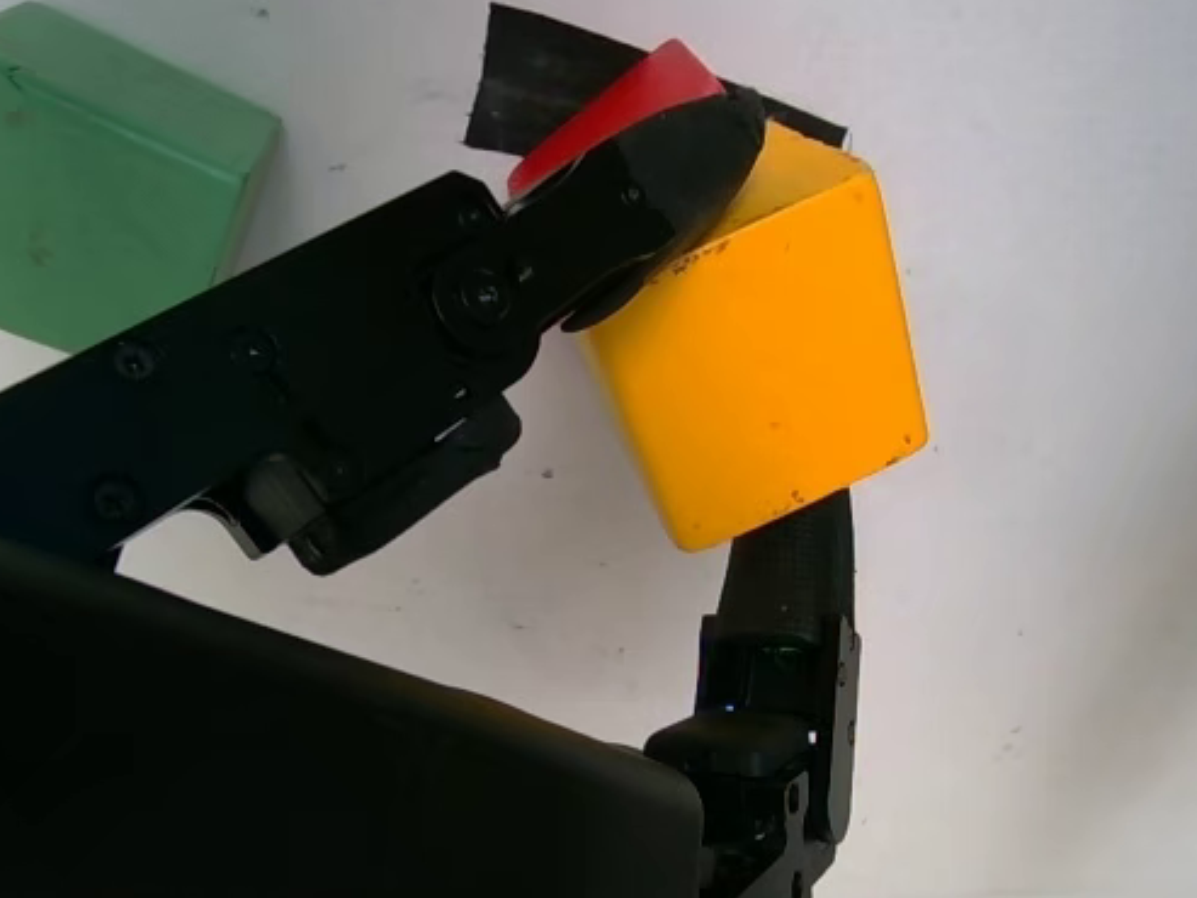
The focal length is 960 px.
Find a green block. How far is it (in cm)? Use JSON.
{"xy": [91, 173], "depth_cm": 16.0}
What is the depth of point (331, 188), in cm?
21.4
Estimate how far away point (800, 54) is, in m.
0.21
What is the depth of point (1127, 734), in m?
0.38
